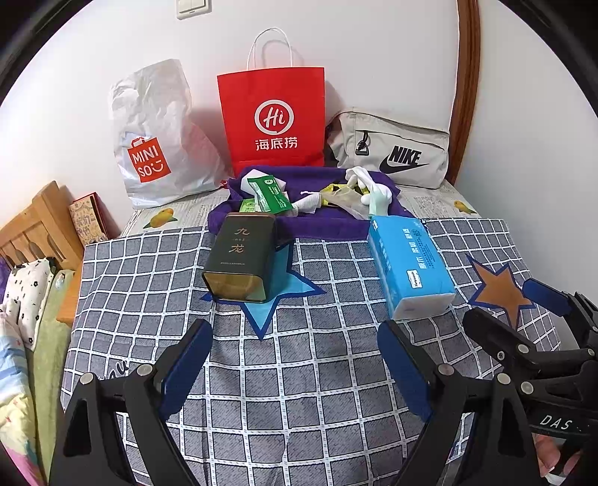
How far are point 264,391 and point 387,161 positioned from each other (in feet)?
1.755

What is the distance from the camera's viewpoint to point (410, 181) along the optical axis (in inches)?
20.55

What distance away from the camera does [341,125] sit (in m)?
0.488

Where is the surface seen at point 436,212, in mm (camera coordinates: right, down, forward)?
(331, -111, 459)

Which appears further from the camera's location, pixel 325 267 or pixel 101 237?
pixel 101 237

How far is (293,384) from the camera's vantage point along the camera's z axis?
0.757 ft

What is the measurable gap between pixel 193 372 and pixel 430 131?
2.259 feet

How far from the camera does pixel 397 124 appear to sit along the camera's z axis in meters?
0.464

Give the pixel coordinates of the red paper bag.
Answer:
[272,121]

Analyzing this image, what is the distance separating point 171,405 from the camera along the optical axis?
6.2 cm

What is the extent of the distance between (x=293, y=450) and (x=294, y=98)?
58.9 centimetres

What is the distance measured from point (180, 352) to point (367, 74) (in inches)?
28.33

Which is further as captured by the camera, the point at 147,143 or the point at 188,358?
the point at 147,143

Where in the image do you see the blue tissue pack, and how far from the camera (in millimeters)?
[410, 265], 271 millimeters

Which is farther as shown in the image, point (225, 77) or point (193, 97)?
point (193, 97)

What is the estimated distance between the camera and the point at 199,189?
1.584 feet

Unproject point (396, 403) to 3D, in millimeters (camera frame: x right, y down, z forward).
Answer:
(116, 165, 208)

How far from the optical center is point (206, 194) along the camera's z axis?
20.01 inches

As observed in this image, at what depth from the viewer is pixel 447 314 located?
27.8 centimetres
